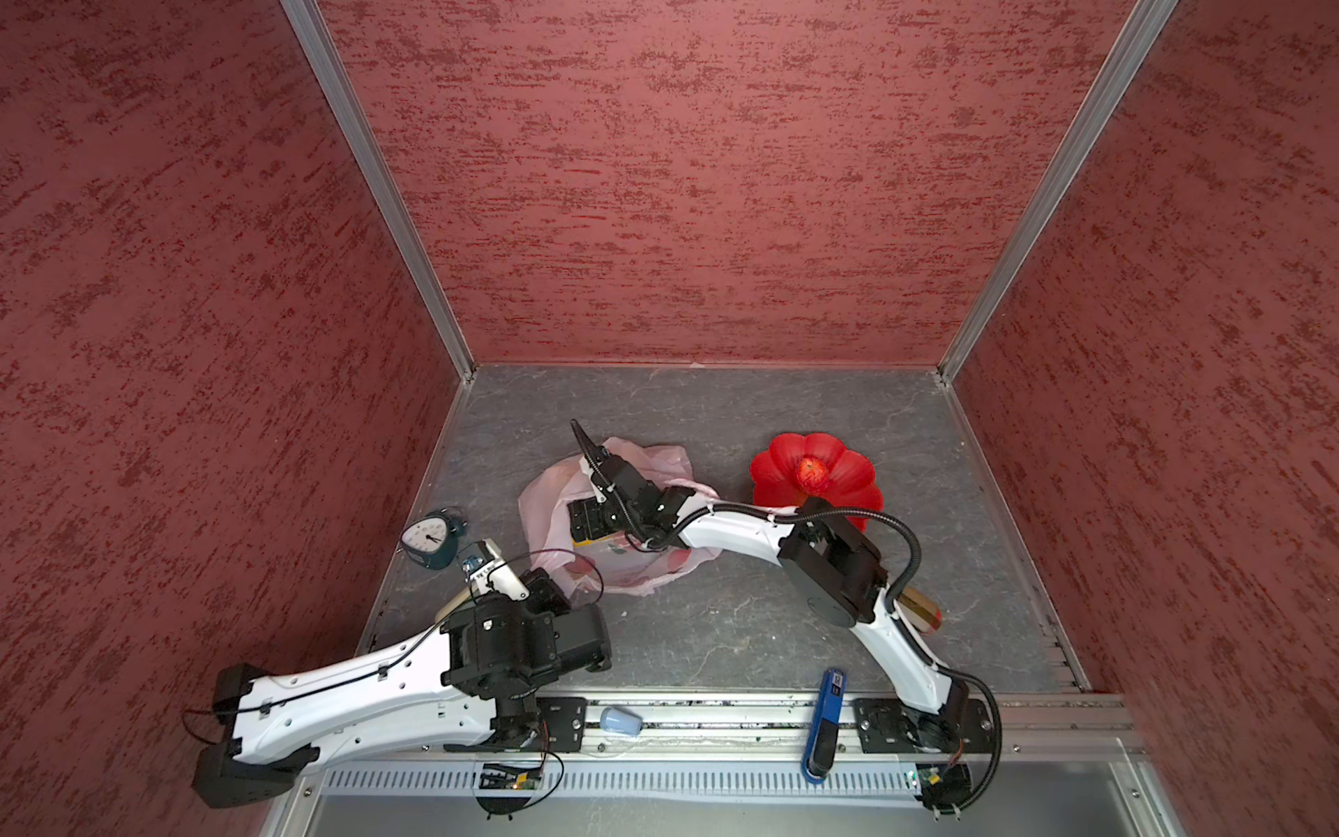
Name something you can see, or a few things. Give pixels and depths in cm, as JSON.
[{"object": "blue black handheld device", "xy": [820, 750], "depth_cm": 69.4}, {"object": "green alarm clock", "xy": [430, 540], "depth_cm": 90.3}, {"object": "front aluminium rail", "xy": [676, 727], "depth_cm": 76.7}]
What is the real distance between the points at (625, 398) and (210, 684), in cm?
80.7
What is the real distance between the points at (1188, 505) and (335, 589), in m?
1.253
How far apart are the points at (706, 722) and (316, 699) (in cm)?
52.8
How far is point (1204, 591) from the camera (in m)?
0.660
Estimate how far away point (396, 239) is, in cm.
97.7
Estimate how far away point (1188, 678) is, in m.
0.679
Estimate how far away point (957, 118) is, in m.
0.833
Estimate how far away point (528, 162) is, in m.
0.886
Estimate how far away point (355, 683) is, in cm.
45.5
